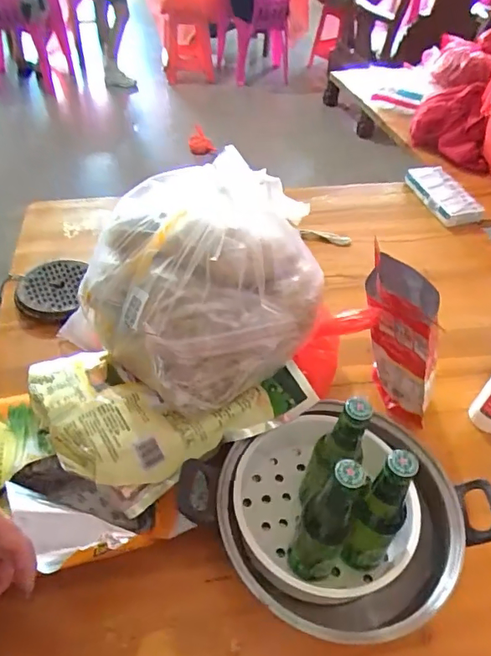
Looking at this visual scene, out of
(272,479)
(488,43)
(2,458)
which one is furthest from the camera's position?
(488,43)

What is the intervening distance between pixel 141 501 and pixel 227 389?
15.1 cm

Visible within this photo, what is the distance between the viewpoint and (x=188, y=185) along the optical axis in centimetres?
55.9

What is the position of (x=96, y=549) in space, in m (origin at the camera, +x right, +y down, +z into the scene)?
(-0.145, 0.216, 0.476)

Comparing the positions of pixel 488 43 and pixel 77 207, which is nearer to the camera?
pixel 77 207

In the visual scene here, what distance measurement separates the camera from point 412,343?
60.9 centimetres

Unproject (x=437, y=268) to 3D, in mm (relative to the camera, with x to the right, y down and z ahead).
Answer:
(370, -114, 938)

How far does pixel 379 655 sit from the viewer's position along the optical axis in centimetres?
49.8

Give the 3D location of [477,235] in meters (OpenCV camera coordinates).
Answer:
(0.488, -0.195, 1.028)

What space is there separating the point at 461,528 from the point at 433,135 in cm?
109.5

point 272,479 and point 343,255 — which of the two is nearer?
point 272,479

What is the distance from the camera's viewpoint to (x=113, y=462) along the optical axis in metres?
0.521

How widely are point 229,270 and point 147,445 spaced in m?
0.210

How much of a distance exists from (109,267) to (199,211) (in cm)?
13.1

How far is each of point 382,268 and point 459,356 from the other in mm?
285

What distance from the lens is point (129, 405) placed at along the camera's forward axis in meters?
0.549

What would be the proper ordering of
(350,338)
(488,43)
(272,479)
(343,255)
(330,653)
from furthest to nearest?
(488,43)
(343,255)
(350,338)
(272,479)
(330,653)

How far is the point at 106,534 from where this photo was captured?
51.1cm

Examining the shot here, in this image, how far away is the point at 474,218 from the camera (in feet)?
3.451

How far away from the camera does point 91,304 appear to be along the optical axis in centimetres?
60.5

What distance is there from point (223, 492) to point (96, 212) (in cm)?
73.5

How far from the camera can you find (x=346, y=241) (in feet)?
3.245

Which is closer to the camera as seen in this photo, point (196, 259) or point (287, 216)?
point (196, 259)
